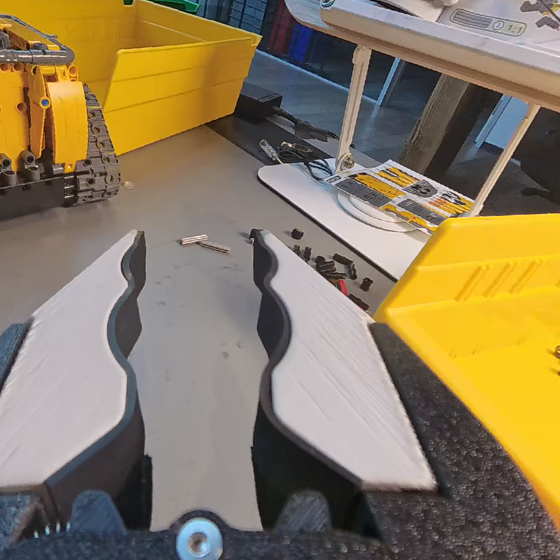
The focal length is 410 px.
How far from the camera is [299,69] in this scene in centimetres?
456.3

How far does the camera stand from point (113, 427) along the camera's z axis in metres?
0.066

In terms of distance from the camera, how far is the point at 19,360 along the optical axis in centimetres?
7.5

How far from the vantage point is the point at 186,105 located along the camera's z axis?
44.5 centimetres

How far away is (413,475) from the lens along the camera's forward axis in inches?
2.71

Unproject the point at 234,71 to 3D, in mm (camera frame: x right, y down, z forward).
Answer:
(-61, -265, 516)

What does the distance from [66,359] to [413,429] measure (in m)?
0.065

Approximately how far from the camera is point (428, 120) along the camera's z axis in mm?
2487

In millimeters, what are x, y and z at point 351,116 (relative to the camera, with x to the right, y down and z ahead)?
(68, -168, 441)

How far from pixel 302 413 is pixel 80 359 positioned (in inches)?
1.73

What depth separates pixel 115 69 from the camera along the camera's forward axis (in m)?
0.321

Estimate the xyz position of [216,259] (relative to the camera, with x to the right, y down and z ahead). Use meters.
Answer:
(-0.050, -0.016, 0.310)

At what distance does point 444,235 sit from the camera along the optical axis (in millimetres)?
214

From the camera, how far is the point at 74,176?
28.3 centimetres
